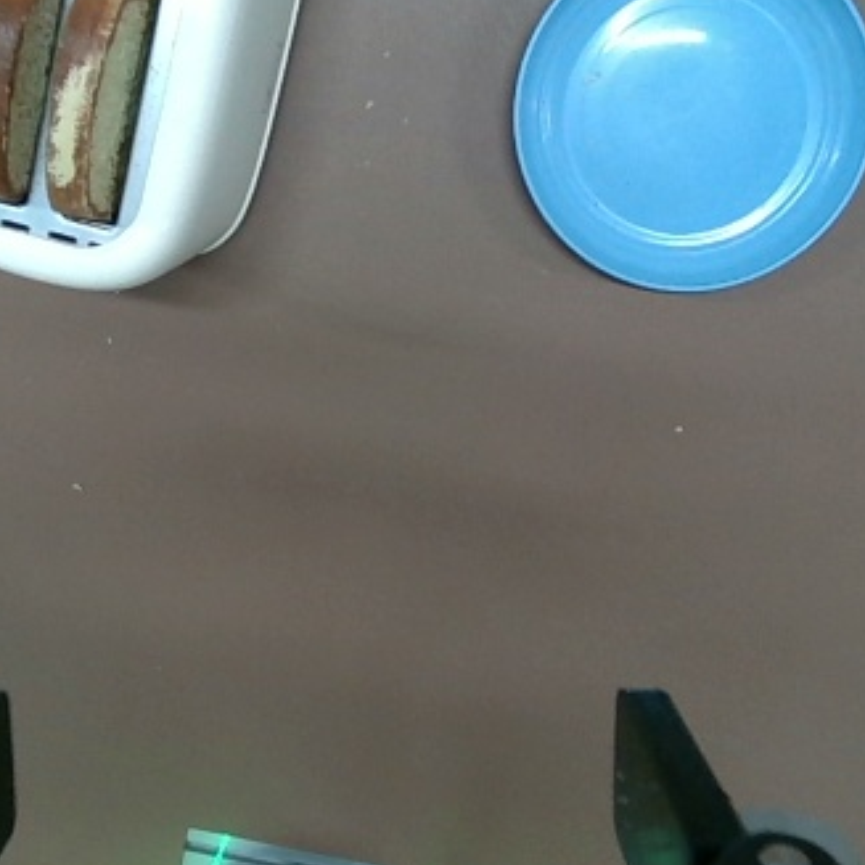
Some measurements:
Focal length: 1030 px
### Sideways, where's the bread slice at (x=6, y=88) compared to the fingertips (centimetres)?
14.2 left

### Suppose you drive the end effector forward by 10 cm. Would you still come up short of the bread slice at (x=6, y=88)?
Yes.

